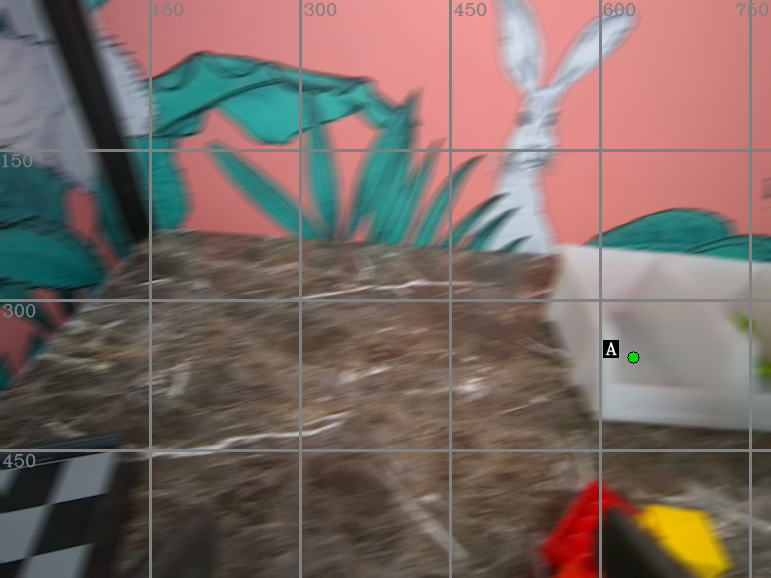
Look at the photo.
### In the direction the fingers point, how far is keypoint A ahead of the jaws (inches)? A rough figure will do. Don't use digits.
Eleven inches

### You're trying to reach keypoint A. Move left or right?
Right

